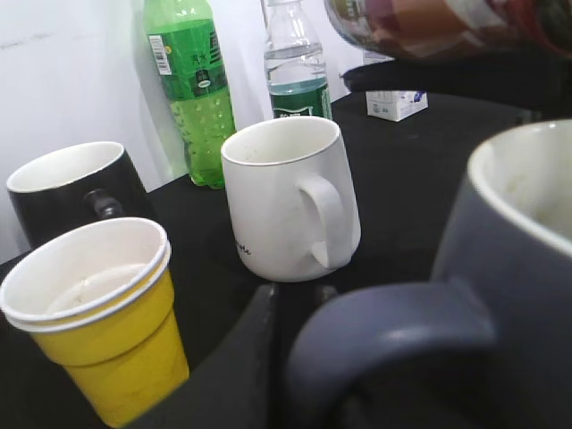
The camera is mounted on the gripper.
Q1. How wide should I open the fingers to get around the white mug at (286, 210)? Answer in centimeters. Roughly is fine.
A1. roughly 8 cm

